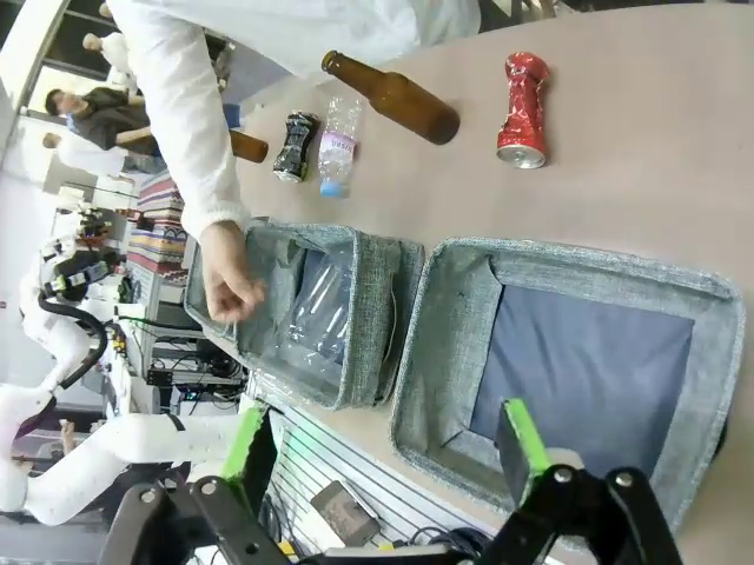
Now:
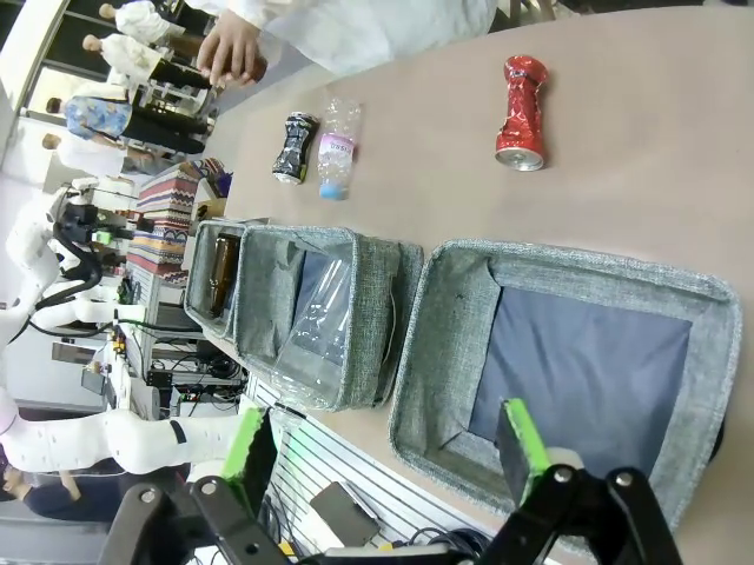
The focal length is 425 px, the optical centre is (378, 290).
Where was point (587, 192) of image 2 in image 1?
[589, 189]
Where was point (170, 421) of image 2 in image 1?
[170, 420]
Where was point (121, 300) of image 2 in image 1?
[122, 299]
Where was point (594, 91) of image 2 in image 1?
[596, 88]
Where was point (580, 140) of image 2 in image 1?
[581, 138]
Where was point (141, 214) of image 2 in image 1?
[142, 213]
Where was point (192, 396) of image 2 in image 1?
[193, 395]
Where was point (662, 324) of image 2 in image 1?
[665, 322]
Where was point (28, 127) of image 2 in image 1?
[29, 126]
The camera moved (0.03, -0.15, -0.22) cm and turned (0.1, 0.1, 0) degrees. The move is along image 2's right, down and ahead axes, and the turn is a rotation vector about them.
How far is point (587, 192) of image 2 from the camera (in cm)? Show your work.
Match in image 1: (589, 189)
Lens distortion: too large to triangulate
Depth ≈ 38.3 cm
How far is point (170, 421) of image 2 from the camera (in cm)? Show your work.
Match in image 1: (170, 420)
Lens distortion: too large to triangulate
Depth ≈ 87.7 cm
